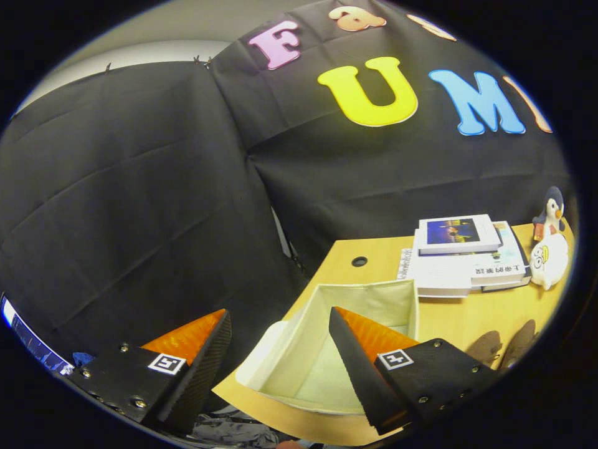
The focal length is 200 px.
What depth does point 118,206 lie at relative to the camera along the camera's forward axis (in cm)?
45.4

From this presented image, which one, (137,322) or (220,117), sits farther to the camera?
(220,117)

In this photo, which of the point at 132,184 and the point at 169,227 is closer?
the point at 132,184

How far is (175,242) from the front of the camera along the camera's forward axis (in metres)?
0.627

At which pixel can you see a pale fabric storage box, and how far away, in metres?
(373,296), 0.340 metres

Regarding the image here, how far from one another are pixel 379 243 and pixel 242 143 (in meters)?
0.806

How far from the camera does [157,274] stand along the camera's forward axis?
0.552 metres

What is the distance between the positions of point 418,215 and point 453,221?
0.221 meters

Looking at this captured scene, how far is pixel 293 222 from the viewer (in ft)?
3.514

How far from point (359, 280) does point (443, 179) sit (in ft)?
1.715

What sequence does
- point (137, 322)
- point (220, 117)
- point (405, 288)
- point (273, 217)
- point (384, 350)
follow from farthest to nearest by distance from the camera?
point (273, 217)
point (220, 117)
point (137, 322)
point (405, 288)
point (384, 350)

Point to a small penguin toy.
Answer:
(550, 212)

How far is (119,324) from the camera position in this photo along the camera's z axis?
0.382m

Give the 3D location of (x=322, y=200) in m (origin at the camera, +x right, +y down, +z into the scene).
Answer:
(0.107, -0.124, 0.916)

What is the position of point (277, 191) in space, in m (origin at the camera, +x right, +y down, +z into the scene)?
(-0.105, -0.188, 1.008)

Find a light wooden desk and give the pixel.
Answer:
(454, 324)

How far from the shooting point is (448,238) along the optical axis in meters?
0.448

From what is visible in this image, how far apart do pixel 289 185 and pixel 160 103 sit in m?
0.741

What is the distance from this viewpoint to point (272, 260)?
39.89 inches

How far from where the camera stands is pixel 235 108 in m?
0.826
